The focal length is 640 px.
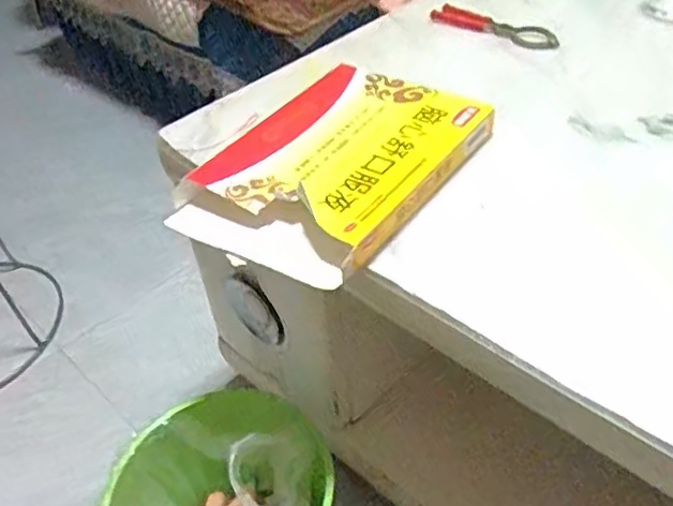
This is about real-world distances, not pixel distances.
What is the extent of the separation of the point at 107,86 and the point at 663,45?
119.5 centimetres

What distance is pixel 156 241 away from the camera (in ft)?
4.85

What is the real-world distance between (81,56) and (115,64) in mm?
336

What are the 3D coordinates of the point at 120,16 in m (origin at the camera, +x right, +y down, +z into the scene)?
(-0.496, -0.543, 1.468)

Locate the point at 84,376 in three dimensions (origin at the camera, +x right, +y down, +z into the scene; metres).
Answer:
(-0.396, 0.194, 1.002)

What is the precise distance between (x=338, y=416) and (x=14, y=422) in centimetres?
51.9

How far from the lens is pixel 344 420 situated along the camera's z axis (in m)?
0.76

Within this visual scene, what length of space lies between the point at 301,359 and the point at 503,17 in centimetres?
49.8

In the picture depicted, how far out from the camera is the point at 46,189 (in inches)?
55.03

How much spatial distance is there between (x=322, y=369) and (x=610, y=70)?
0.47 m

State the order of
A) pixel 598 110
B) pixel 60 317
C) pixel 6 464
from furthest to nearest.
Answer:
1. pixel 60 317
2. pixel 6 464
3. pixel 598 110

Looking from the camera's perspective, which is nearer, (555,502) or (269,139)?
(269,139)

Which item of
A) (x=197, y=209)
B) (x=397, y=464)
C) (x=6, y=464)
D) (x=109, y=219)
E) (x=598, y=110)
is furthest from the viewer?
(x=109, y=219)

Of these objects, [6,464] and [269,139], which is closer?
[269,139]

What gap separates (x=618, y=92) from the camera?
0.67 meters

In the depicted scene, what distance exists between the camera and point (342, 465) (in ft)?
2.51

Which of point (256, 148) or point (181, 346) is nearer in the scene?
point (256, 148)

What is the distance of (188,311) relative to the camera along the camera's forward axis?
104.2 centimetres

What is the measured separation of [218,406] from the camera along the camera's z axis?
2.139 feet

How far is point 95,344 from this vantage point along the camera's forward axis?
3.391 ft

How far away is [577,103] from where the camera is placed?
0.66 metres

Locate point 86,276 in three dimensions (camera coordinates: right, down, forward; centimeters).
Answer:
(-57.6, 5.3, 147.1)

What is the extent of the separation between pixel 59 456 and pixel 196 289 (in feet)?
1.04
